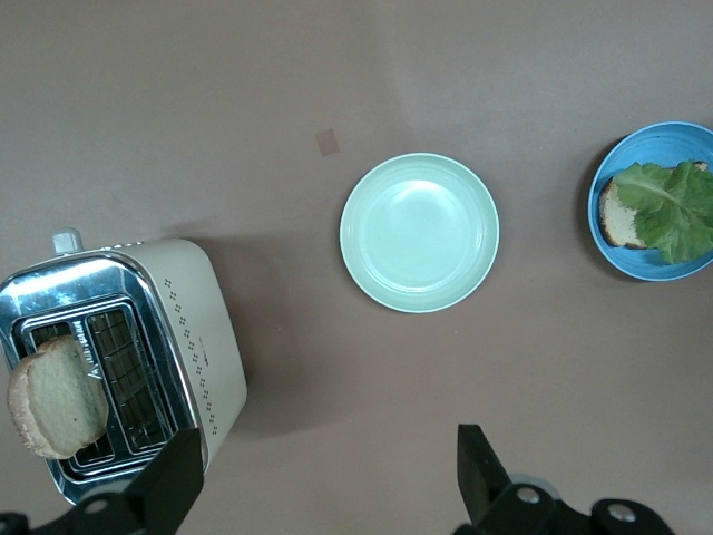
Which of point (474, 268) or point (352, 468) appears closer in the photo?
point (474, 268)

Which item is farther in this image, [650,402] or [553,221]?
[650,402]

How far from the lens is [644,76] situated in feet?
1.76

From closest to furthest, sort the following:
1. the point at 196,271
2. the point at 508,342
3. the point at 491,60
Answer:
the point at 196,271
the point at 491,60
the point at 508,342

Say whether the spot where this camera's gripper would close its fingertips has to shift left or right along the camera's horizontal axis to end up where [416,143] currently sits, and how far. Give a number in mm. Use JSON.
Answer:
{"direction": "right", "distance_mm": 81}

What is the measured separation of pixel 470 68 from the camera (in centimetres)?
53.4

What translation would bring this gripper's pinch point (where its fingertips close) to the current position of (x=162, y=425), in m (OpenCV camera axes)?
(-0.178, 0.083, 0.243)

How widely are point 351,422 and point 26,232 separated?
497mm

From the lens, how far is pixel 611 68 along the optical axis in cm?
53.6

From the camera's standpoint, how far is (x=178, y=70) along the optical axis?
0.53 metres

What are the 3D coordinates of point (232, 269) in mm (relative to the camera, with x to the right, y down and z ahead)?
(-167, -4, 565)

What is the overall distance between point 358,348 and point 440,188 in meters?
0.23

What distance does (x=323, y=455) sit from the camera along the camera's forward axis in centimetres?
60.4

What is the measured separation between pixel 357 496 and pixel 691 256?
0.55 meters

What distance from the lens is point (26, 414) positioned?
13.78 inches

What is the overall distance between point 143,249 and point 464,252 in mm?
373

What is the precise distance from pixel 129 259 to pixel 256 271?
0.630ft

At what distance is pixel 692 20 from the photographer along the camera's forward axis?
0.53 m

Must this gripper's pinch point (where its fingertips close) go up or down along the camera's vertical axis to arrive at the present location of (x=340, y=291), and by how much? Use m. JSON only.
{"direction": "up", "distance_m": 0.037}

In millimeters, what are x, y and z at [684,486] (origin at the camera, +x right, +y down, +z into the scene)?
(466, 308, 617)

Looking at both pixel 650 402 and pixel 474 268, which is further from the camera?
pixel 650 402

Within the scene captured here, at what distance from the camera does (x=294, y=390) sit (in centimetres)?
59.0

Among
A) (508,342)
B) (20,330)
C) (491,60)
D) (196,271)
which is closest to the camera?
(20,330)

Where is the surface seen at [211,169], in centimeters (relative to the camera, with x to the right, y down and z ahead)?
(-18.9, -13.0, 54.7)

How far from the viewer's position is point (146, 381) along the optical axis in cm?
43.9

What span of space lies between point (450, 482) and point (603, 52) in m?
0.60

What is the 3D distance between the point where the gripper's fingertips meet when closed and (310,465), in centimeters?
49.3
